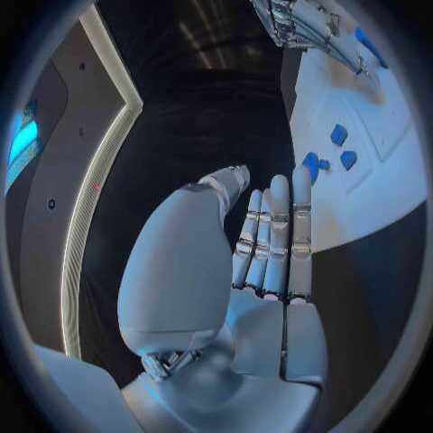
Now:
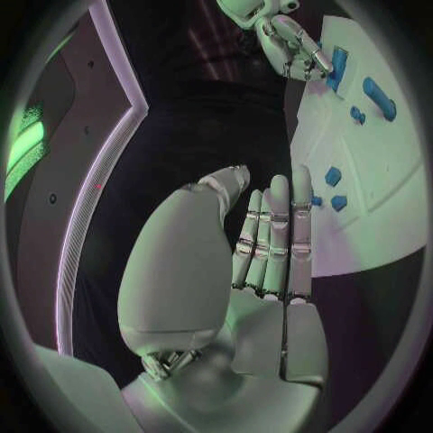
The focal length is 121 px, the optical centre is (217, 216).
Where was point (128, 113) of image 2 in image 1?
[122, 110]
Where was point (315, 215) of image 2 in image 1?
[322, 180]
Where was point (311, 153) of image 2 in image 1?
[313, 120]
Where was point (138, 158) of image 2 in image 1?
[135, 154]
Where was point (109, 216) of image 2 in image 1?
[109, 216]
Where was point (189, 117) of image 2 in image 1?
[185, 108]
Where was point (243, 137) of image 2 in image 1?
[240, 123]
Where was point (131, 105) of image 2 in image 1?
[125, 103]
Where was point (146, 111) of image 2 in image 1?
[141, 107]
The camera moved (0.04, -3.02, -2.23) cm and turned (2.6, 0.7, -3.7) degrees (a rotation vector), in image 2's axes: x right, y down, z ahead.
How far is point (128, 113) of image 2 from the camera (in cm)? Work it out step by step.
In image 1: (122, 110)
Lens distortion: too large to triangulate
Depth by eye ≈ 124.0 cm
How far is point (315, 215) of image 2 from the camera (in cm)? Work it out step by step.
In image 1: (322, 180)
Lens distortion: too large to triangulate
Depth by eye ≈ 19.4 cm
